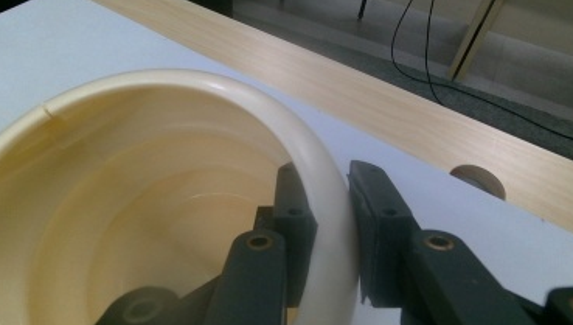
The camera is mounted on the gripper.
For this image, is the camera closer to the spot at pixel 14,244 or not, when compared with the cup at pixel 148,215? Yep
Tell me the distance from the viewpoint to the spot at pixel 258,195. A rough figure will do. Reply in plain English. Seen from the camera, the spot at pixel 258,195 lies at a depth of 18 cm.
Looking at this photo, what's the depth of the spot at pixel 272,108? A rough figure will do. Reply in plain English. Seen from the camera, the spot at pixel 272,108 lies at a depth of 12 cm.
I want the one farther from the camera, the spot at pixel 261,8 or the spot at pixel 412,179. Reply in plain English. Comparing the spot at pixel 412,179 and the spot at pixel 261,8, the more distant object is the spot at pixel 261,8.
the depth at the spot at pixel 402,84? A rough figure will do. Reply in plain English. Measured from the camera, the spot at pixel 402,84 is 136 cm away.
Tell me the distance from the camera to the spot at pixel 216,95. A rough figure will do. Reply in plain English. The spot at pixel 216,95 has a depth from the camera of 13 cm.
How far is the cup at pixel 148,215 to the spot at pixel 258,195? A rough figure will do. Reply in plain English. The vector from the cup at pixel 148,215 to the spot at pixel 258,195 has a length of 6 cm.
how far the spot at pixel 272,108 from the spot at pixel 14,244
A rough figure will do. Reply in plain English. Straight-line distance, the spot at pixel 272,108 to the spot at pixel 14,244: 11 cm.
